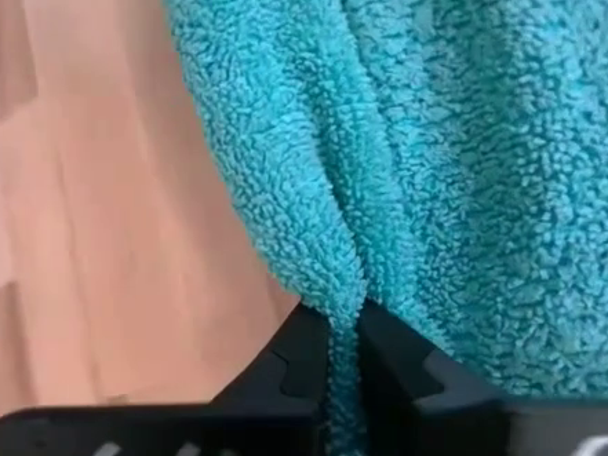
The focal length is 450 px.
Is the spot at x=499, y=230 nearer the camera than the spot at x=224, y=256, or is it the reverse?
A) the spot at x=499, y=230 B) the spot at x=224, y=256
A)
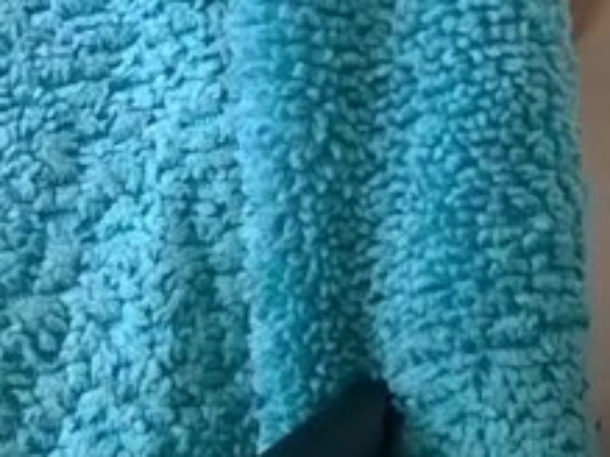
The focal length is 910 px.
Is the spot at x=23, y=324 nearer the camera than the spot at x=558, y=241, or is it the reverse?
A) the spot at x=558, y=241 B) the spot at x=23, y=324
A)
